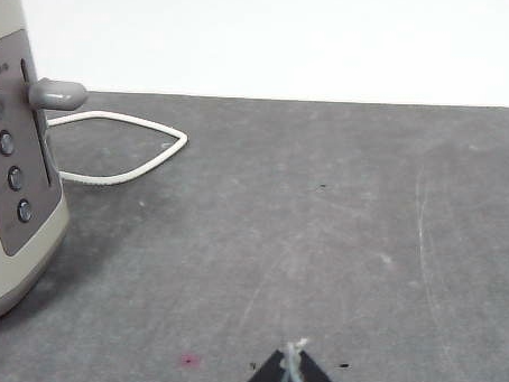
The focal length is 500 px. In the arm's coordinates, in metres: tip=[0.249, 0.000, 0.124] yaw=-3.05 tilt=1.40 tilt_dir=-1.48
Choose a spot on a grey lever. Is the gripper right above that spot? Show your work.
Grey lever: pixel (46, 93)
Spot straight below the gripper: below the picture
Offset right in the picture ~ -0.147 m
Offset up in the picture ~ 0.197 m
Picture right, in the arm's axes = (cos(yaw), sin(yaw)) = (cos(-3.05), sin(-3.05)) = (-0.996, -0.091)
Picture up, in the arm's axes = (-sin(yaw), cos(yaw)) = (0.091, -0.996)
Move = offset right * picture right + offset up * picture up = -0.147 * (-0.996, -0.091) + 0.197 * (0.091, -0.996) = (0.164, -0.183) m
New position = tip + move = (0.249, 0.000) + (0.164, -0.183) = (0.413, -0.183) m
Length of the move = sqrt(0.164**2 + (-0.183)**2) = 0.246 m
Lined up (within 0.02 m)? 0.246 >= 0.02, so no
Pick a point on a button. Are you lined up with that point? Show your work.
Button: pixel (24, 207)
Spot straight below the gripper: below the picture
Offset right in the picture ~ -0.158 m
Offset up in the picture ~ 0.168 m
Picture right, in the arm's axes = (cos(yaw), sin(yaw)) = (cos(-3.05), sin(-3.05)) = (-0.996, -0.091)
Picture up, in the arm's axes = (-sin(yaw), cos(yaw)) = (0.091, -0.996)
Move = offset right * picture right + offset up * picture up = -0.158 * (-0.996, -0.091) + 0.168 * (0.091, -0.996) = (0.173, -0.153) m
New position = tip + move = (0.249, 0.000) + (0.173, -0.153) = (0.422, -0.153) m
Length of the move = sqrt(0.173**2 + (-0.153)**2) = 0.231 m
Lined up (within 0.02 m)? 0.231 >= 0.02, so no
